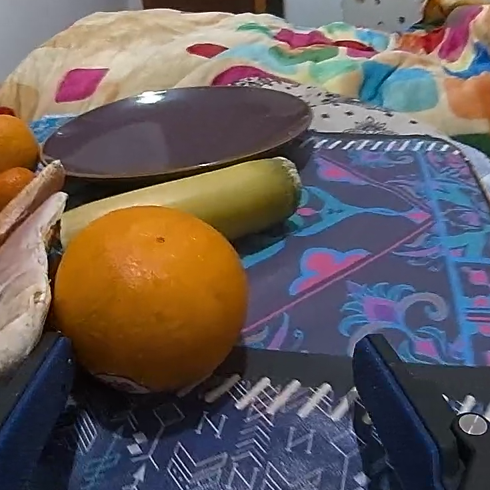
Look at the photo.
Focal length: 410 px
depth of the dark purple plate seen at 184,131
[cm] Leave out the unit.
30.4
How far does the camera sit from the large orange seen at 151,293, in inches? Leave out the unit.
4.3
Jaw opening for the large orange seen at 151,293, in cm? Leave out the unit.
5.8
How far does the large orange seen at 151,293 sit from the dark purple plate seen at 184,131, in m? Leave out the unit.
0.217
